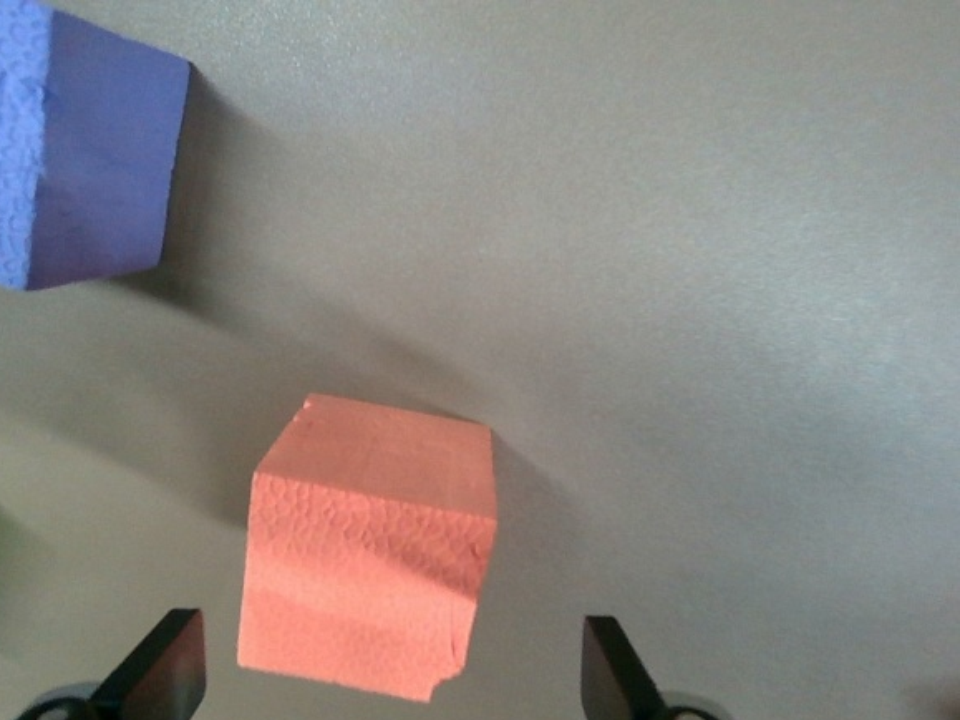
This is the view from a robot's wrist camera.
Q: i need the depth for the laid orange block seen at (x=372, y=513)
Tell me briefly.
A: The laid orange block seen at (x=372, y=513) sits 15 cm from the camera.
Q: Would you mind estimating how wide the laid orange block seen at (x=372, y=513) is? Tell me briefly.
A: The laid orange block seen at (x=372, y=513) measures 6 cm across.
